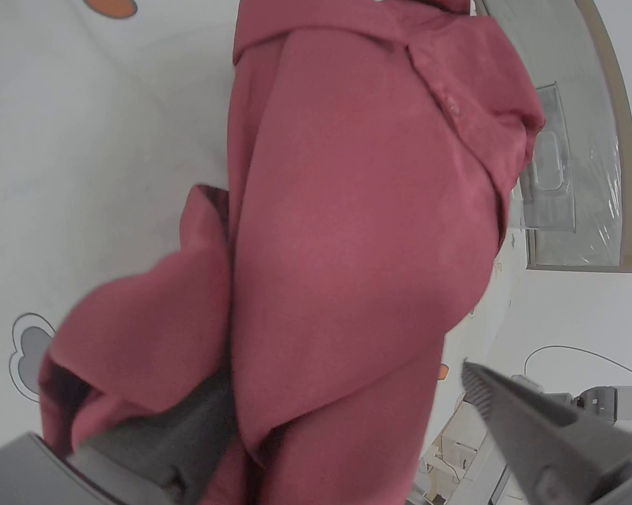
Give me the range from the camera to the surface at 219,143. It's roughly 4.5in from the lens.
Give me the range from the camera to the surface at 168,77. It's roughly 3.7in from the lens.
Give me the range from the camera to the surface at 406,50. It's roughly 3.5in from the lens.
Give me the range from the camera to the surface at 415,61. It's roughly 3.5in from the lens.
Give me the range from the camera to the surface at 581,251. It's roughly 19.3in from the lens.
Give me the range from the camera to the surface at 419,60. It's roughly 3.6in from the lens.
